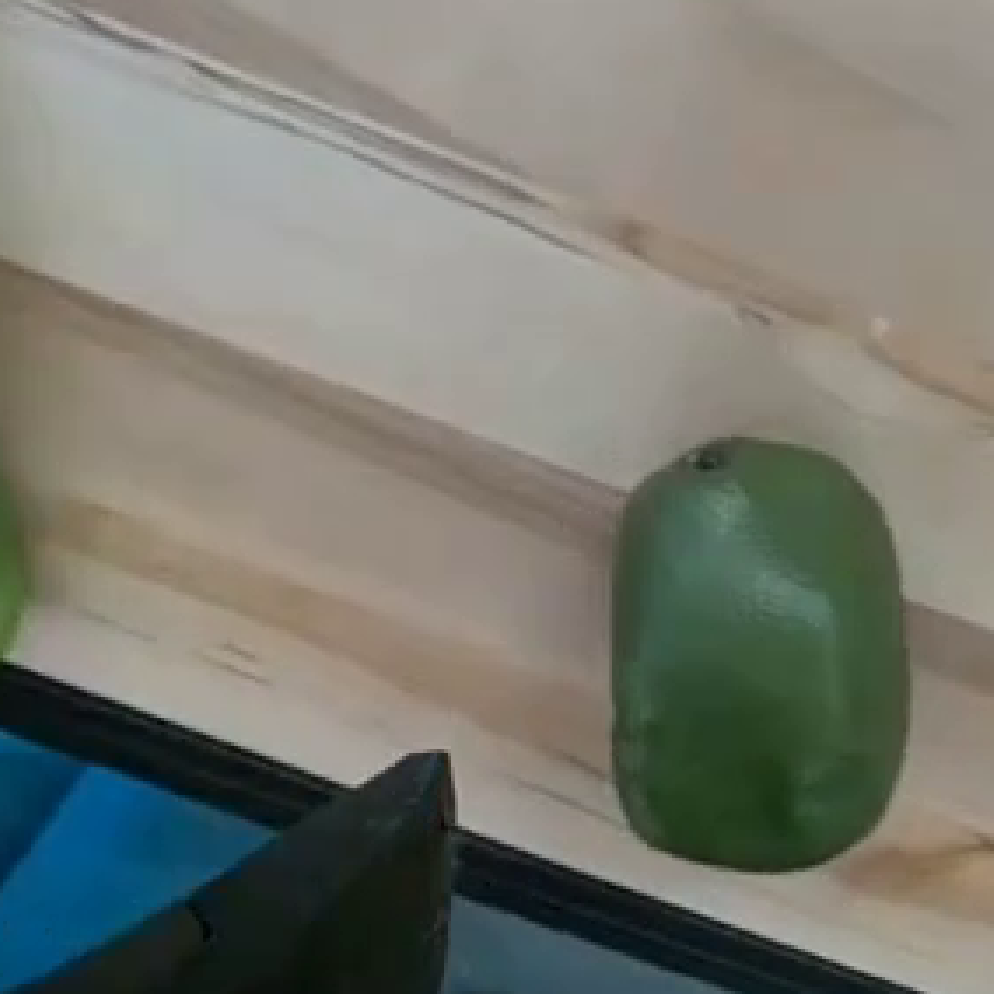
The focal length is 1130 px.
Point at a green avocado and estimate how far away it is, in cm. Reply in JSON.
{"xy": [761, 652], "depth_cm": 15.3}
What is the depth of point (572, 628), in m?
0.21
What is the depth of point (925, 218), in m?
0.16
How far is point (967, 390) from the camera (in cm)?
17.2
